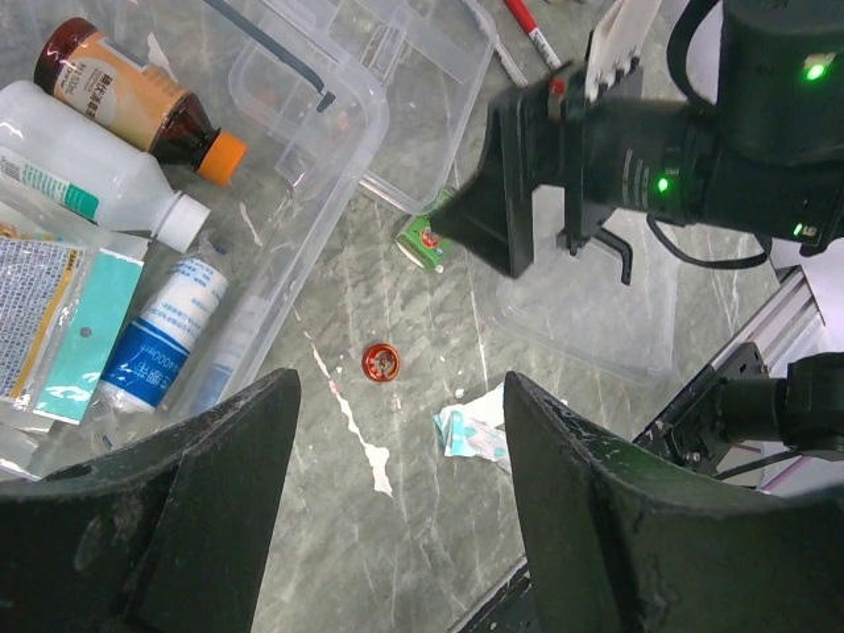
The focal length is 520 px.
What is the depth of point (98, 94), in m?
0.254
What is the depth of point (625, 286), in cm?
50.2
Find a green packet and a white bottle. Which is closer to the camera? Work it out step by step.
Green packet: pixel (426, 249), depth ~ 37.3 cm
White bottle: pixel (66, 157), depth ~ 24.1 cm
Comparison: 24.1 < 37.3
Closer to the camera: white bottle
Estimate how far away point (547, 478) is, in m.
0.099
